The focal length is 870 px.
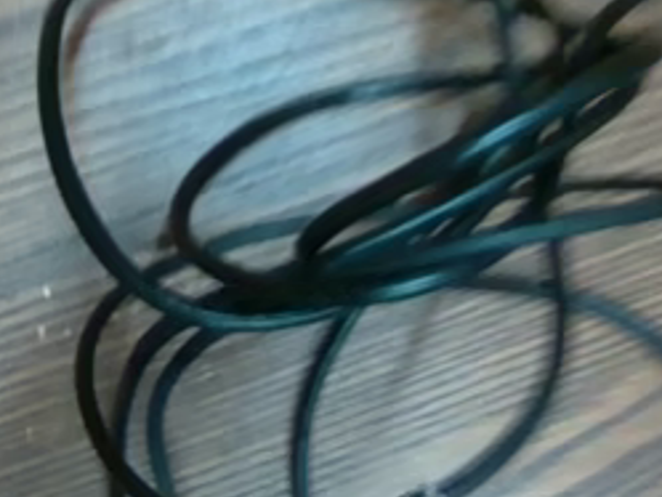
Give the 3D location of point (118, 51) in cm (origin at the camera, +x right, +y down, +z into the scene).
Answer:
(-5.8, -5.3, 22.9)

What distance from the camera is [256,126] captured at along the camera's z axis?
23.5cm

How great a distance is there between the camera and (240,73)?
0.235 metres

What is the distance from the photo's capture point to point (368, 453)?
24.2 cm

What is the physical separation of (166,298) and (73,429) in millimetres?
49

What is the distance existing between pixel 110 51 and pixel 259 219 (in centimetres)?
6.1

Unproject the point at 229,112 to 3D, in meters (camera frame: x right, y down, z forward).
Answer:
(-0.028, -0.037, 0.234)

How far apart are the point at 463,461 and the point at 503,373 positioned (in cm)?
2.7

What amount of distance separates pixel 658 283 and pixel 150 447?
0.149 m

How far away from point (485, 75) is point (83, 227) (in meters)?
0.117

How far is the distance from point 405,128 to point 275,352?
71 millimetres

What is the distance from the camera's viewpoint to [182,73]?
23.2cm

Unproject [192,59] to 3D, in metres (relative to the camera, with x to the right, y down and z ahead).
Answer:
(-0.038, -0.051, 0.232)

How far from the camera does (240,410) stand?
0.236 meters

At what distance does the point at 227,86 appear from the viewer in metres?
0.234

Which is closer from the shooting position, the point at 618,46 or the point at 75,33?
the point at 75,33

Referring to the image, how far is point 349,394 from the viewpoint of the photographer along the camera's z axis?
0.241 metres

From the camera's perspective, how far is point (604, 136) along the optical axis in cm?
25.2

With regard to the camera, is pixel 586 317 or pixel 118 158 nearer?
pixel 118 158

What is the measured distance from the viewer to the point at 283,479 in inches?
9.37

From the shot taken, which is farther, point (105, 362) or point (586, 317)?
point (586, 317)
